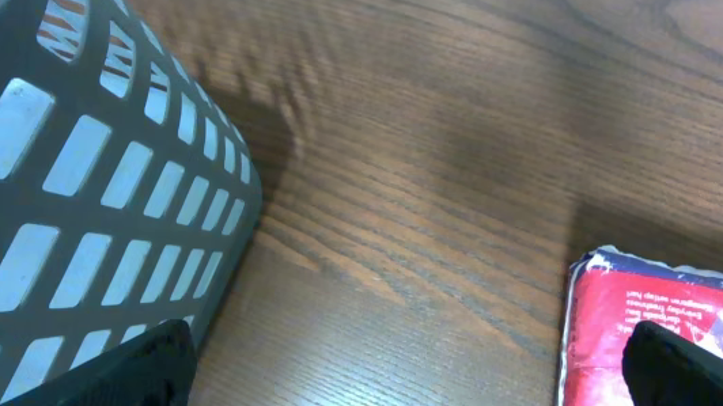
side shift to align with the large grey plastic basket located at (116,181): Left 9.9 centimetres
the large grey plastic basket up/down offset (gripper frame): Up 0.9 centimetres
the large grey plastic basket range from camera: 15.0 centimetres
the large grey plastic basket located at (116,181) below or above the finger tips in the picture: Above
